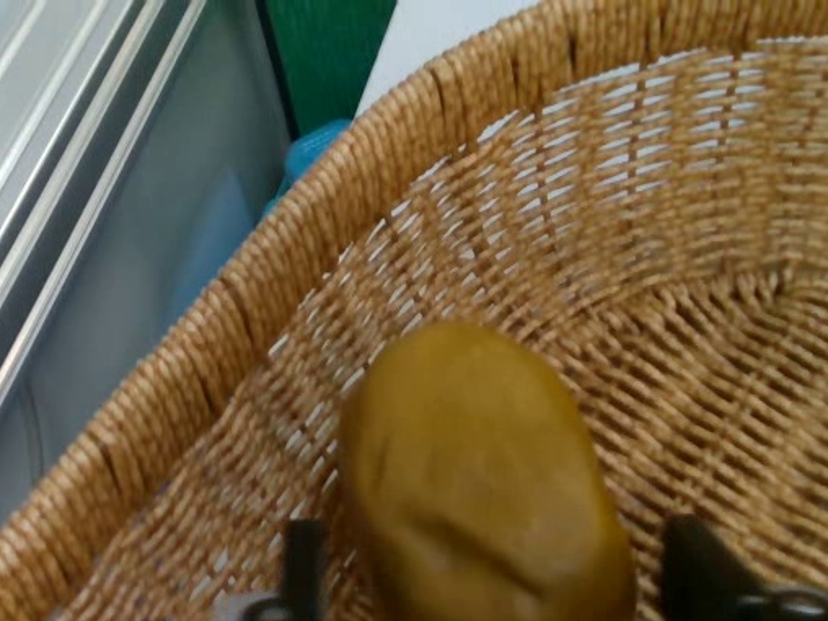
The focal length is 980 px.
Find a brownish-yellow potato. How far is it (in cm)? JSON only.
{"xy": [496, 553], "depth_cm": 18.3}
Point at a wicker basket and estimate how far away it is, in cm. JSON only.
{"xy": [626, 219], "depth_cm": 26.7}
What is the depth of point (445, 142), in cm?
23.6
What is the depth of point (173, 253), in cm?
65.6
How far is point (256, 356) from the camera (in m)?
0.22
